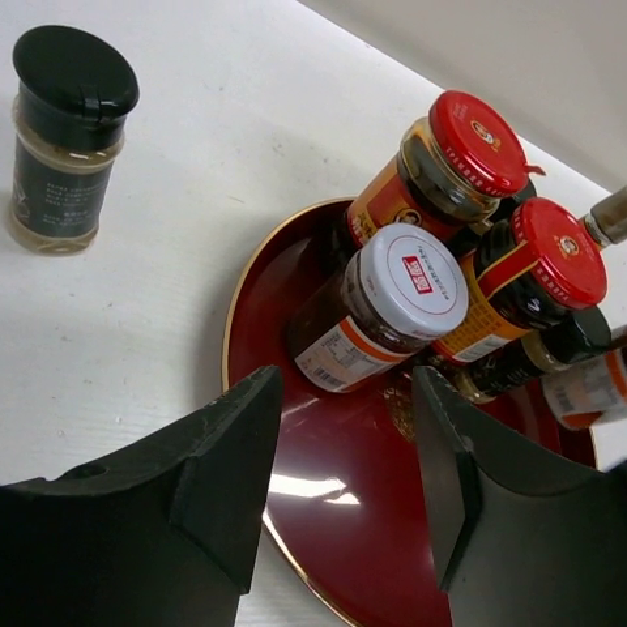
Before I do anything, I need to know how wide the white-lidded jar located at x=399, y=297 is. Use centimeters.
about 5.7 cm
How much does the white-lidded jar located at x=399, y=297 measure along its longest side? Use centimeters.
about 10.5 cm
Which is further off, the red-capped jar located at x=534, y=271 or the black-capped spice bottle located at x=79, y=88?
the red-capped jar
